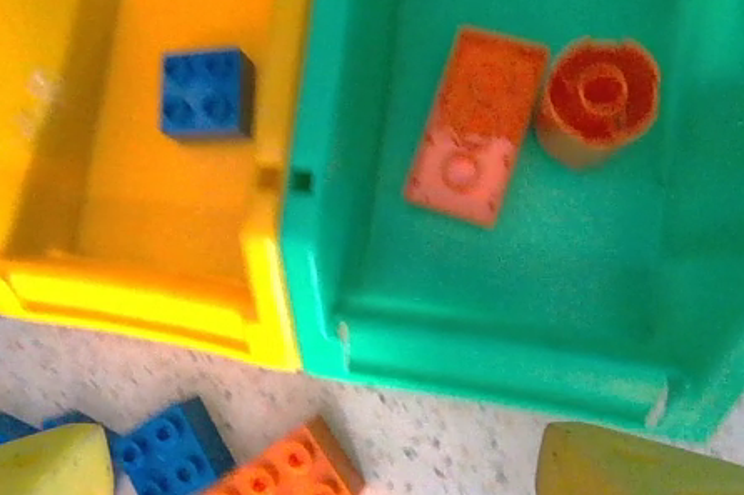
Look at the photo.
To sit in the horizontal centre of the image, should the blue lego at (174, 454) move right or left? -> Right.
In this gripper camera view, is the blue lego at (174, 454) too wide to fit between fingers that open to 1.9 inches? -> No.
